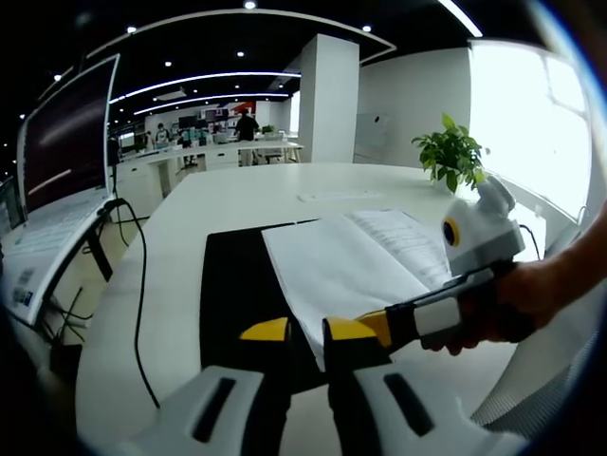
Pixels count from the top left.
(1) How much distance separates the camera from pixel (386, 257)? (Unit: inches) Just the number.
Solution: 12.1
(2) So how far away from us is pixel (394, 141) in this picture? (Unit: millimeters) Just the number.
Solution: 2793
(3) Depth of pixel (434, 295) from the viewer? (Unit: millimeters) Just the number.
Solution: 113
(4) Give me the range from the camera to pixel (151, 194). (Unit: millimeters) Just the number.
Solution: 1890
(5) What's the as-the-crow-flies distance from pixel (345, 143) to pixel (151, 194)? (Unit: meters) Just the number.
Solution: 2.866
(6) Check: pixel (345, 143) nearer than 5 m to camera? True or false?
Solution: true
